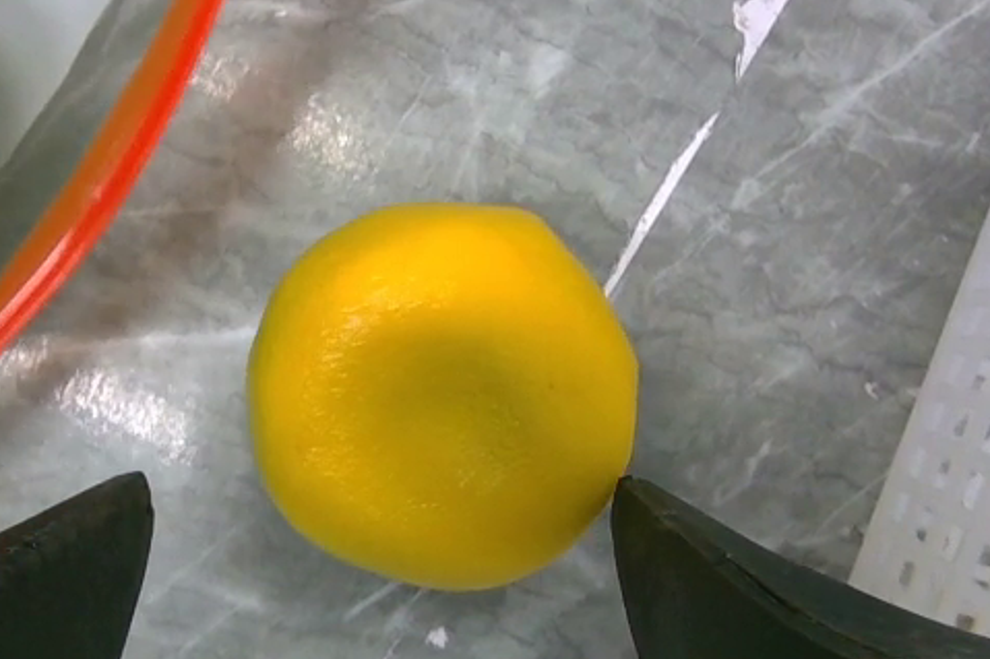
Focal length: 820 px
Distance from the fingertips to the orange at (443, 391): 23 mm.
